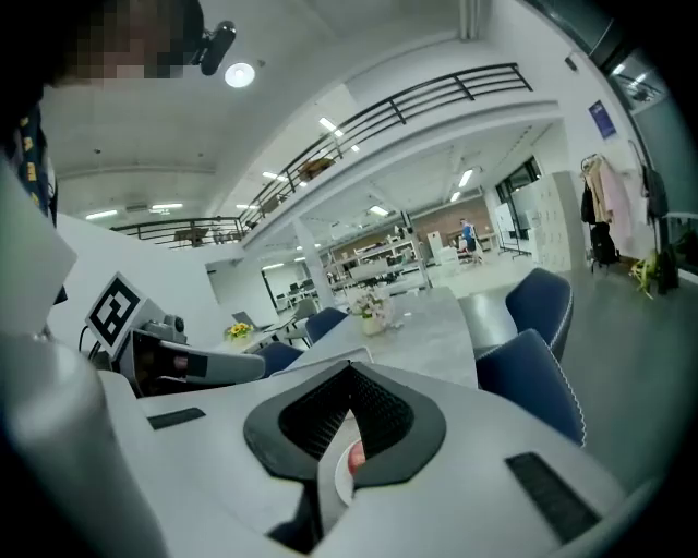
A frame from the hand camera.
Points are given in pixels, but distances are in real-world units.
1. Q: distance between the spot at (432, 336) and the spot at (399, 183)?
3.8 m
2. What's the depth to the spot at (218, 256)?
3.6 m
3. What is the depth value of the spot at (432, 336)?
0.5 m
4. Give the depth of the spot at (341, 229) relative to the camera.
2.9 m
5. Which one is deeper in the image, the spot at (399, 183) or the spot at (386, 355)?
the spot at (399, 183)
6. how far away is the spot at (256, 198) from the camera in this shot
3.7 m
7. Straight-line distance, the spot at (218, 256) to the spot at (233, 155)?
2.8 m
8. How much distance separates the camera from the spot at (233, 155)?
3.2 m
